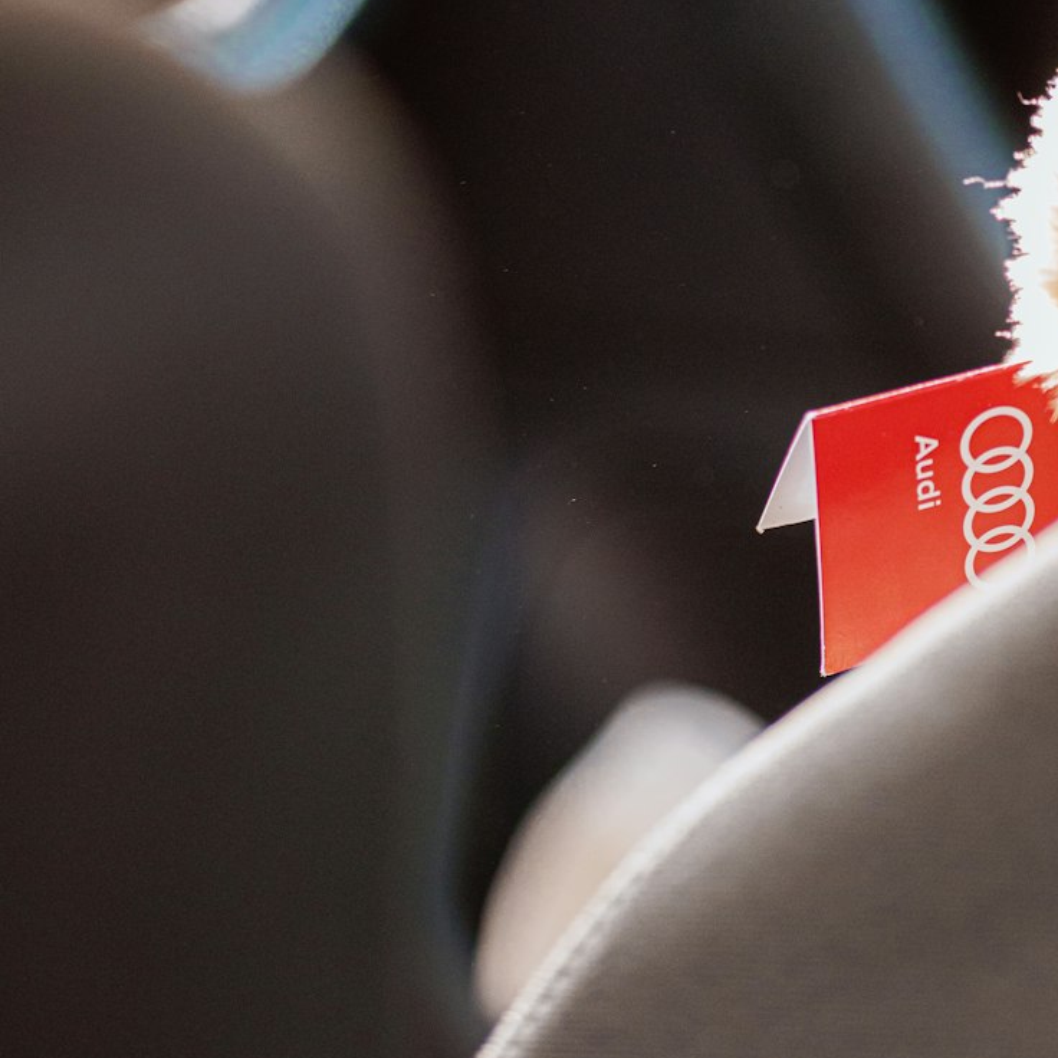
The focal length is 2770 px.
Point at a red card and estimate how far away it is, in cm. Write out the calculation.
Position in the image: (923, 499)
Opposite edges: (820, 564), (1050, 417)
Size in the image = √((1050 − 820)² + (564 − 417)²) = 273 px
Actual size ≈ 5.5 cm
Depth = focal length × actual size ÷ size in the image = 2770 × 5.5 ÷ 273 = 55.8 cm
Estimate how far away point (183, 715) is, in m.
0.494
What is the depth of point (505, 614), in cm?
65.2
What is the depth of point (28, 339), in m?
0.480
